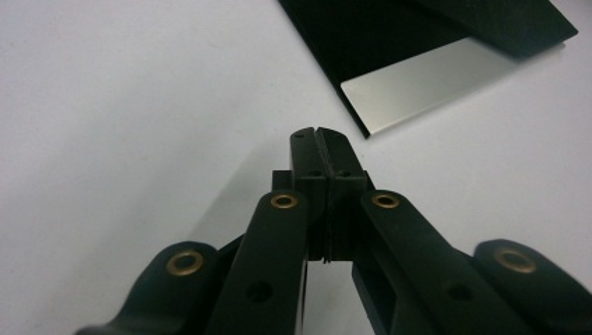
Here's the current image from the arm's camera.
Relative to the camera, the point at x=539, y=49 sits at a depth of 195 mm.
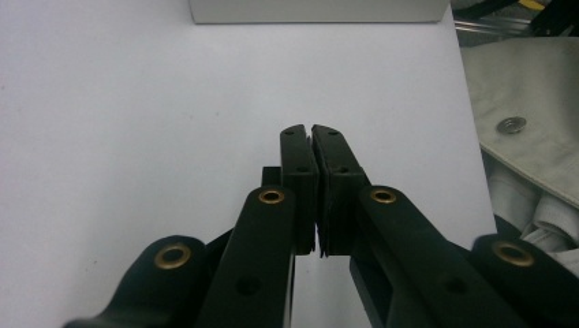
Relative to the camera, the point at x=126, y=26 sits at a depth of 180 mm.
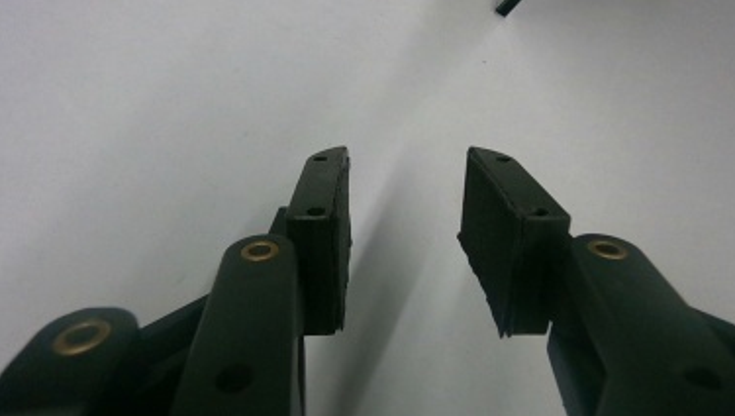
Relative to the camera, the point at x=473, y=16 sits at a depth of 170 mm.
